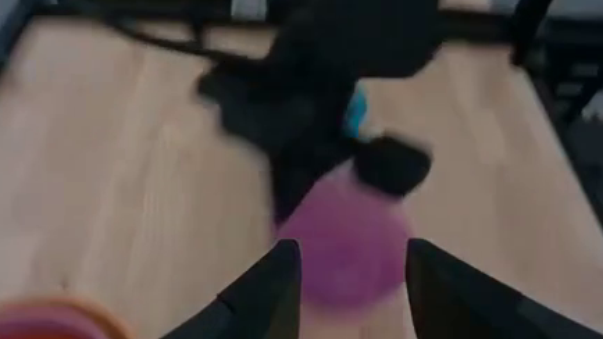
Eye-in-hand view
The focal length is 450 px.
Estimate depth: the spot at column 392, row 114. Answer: Its depth is about 59.2 centimetres.
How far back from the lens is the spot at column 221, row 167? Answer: Estimated at 51.5 centimetres.
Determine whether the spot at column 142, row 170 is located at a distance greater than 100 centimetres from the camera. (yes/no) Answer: No
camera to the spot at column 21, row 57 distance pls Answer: Somewhere near 60.8 centimetres.
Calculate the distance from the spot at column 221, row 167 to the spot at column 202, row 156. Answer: ~2.8 centimetres
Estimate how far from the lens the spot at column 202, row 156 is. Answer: Estimated at 52.4 centimetres.
